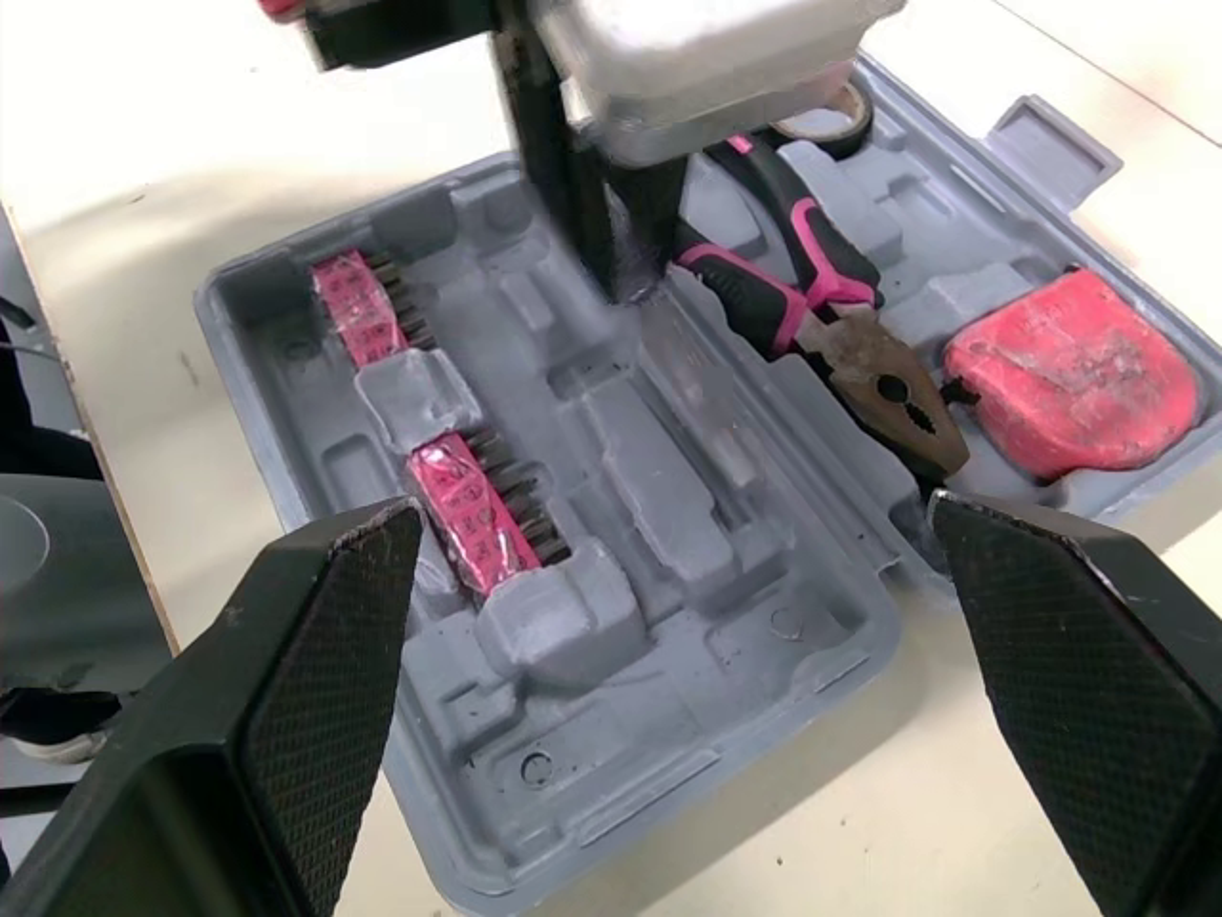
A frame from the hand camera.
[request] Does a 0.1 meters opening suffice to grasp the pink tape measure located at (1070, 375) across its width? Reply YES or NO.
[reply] YES.
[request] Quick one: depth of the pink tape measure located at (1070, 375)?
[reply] Somewhere near 8.0 inches.
